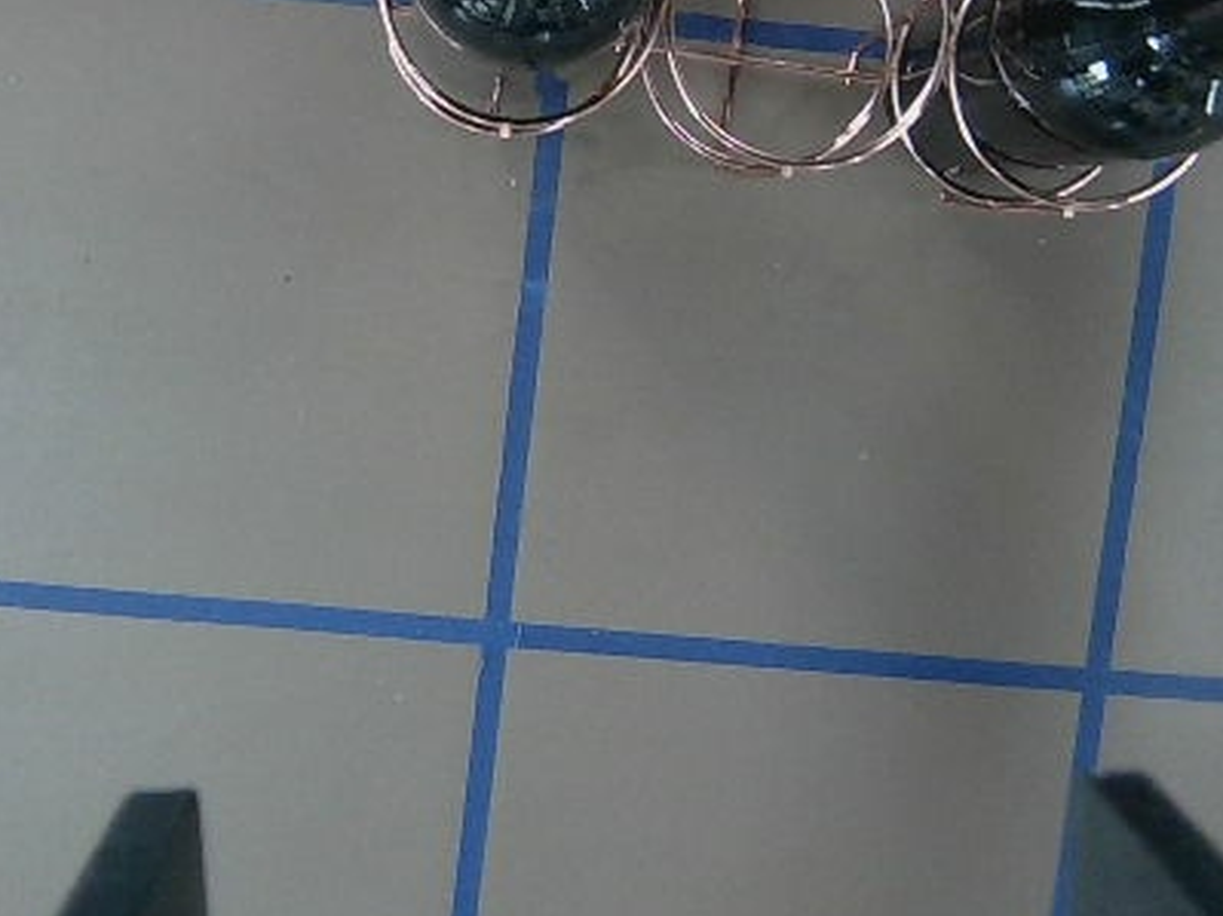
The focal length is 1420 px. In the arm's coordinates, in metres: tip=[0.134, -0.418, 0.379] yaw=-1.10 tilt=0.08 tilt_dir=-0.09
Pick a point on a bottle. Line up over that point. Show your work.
Bottle: at (1132, 41)
Spot straight below the gripper: (514, 417)
Gap right in the picture ≈ 0.157 m
Gap up in the picture ≈ 0.115 m
Picture right, in the arm's axes = (cos(yaw), sin(yaw)) = (cos(-1.10), sin(-1.10)) = (0.454, -0.891)
Picture up, in the arm's axes = (-sin(yaw), cos(yaw)) = (0.891, 0.454)
Move = gap right · picture right + gap up · picture up = 0.157 · (0.454, -0.891) + 0.115 · (0.891, 0.454) = (0.174, -0.088) m
New position = tip + move = (0.134, -0.418) + (0.174, -0.088) = (0.308, -0.506) m
Length of the move = √(0.174² + (-0.088)²) = 0.195 m
Lined up already (within 0.02 m)? 0.195 ≥ 0.02, so no
